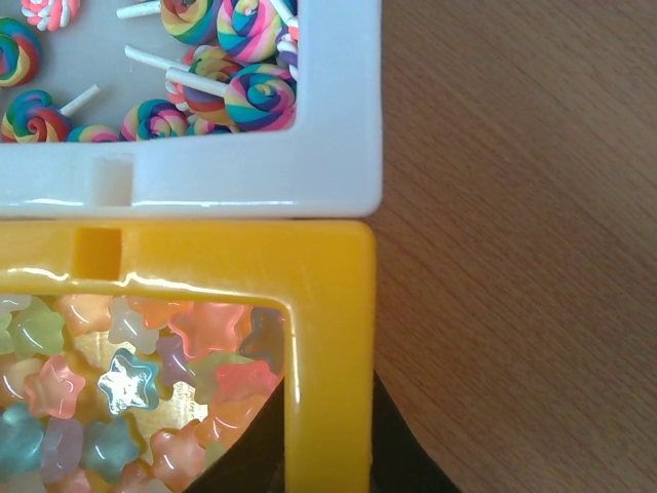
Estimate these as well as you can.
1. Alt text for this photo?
Two plastic-framed containers, one white and one yellow, hold small colourful pieces on a wood-grain surface.
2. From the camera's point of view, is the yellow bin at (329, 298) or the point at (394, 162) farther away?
The point at (394, 162)
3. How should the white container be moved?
Keep it level and grip its rim
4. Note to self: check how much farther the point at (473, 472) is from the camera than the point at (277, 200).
42 mm
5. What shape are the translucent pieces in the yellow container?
Mostly rounded stars
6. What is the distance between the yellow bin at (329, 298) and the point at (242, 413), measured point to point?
69 mm
